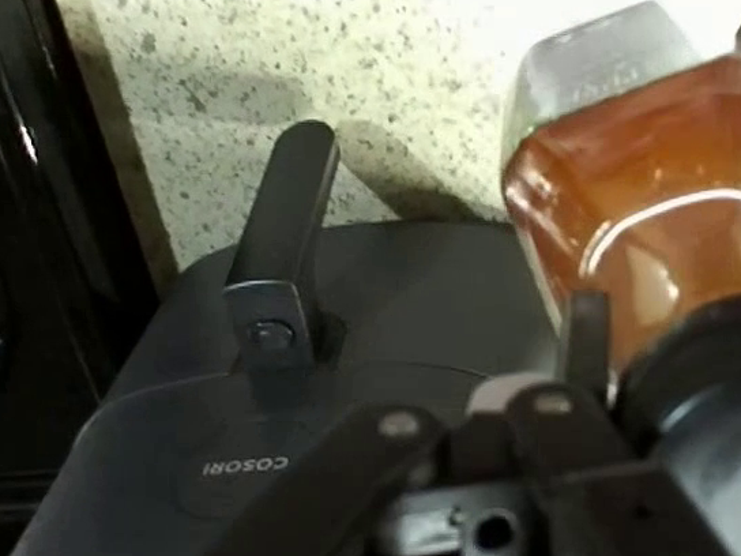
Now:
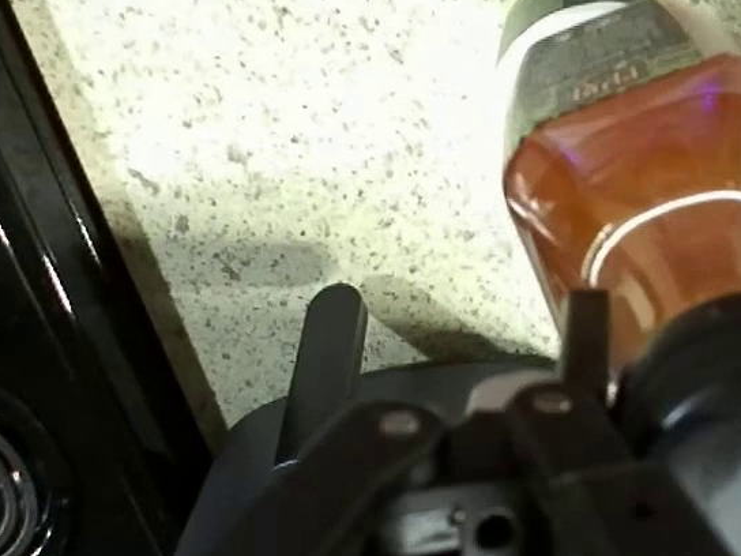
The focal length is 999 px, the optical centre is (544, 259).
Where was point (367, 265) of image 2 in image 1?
[343, 107]
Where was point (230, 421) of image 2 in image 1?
[182, 266]
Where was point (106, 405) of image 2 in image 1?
[52, 230]
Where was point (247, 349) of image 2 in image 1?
[207, 189]
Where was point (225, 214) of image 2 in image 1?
[195, 36]
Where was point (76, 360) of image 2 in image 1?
[22, 176]
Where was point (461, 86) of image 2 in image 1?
out of view
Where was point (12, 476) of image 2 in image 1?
out of view
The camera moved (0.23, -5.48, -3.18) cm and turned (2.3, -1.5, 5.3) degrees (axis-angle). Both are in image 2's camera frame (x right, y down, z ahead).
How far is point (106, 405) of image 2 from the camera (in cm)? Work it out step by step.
In image 1: (52, 230)
Lens distortion: small
With the camera's turn undone = (52, 230) rotated by (-2.3, 1.5, -5.3) degrees = (85, 314)
Shift in y = 314 - 405 = -91 px
Pixels from centre = 314 - 259 = 55 px
Depth = (focal length * move down - pixels from centre * move ahead) / shift = (999 * (-5.48) - 55 * (-3.18)) / (-91) = (-5474.52 - (-174.9)) / (-91) = -5299.62 / (-91) = 58.2 cm
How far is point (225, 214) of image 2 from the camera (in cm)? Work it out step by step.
In image 1: (195, 36)
Lens distortion: small
With the camera's turn undone = (195, 36) rotated by (-2.3, 1.5, -5.3) degrees = (210, 111)
Shift in y = 111 - 214 = -103 px
Pixels from centre = 111 - 259 = -148 px
Depth = (focal length * move down - pixels from centre * move ahead) / shift = (999 * (-5.48) - (-148) * (-3.18)) / (-103) = (-5474.52 - 470.64) / (-103) = -5945.16 / (-103) = 57.7 cm
